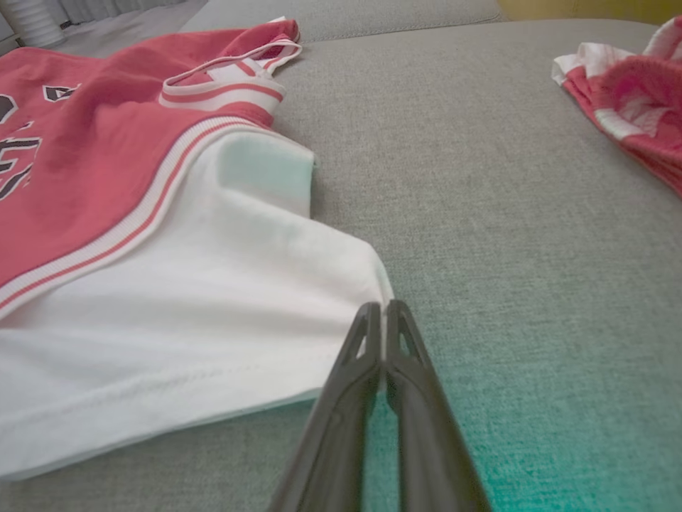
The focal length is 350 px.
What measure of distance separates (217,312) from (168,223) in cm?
4.6

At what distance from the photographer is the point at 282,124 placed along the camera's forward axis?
0.674 feet

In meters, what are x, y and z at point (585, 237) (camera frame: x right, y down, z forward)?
(0.091, -0.007, 0.122)

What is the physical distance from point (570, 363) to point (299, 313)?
0.275 feet

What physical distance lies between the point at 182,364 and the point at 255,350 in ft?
0.073

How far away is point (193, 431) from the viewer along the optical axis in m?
0.103

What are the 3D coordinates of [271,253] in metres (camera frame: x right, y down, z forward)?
(-0.024, -0.001, 0.126)

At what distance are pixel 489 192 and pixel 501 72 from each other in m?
0.128

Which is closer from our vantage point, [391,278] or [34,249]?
[391,278]

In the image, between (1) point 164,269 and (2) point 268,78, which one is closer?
(1) point 164,269

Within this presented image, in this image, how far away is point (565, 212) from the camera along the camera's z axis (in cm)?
13.2

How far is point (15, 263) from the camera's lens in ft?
0.483

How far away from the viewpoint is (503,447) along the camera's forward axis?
0.087 m

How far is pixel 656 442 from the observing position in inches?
3.07

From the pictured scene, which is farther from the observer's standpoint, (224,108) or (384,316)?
(224,108)

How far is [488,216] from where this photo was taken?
13.6cm

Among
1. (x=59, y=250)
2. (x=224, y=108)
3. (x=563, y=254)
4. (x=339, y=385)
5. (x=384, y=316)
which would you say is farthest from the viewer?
(x=224, y=108)

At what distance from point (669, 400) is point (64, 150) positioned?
0.269 m

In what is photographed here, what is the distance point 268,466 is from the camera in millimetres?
94

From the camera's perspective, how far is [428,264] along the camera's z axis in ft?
0.411

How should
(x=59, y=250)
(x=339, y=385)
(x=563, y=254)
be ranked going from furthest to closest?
(x=59, y=250) > (x=563, y=254) > (x=339, y=385)

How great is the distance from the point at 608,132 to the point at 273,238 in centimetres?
15.1

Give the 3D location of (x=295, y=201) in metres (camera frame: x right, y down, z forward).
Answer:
(-0.018, -0.021, 0.143)
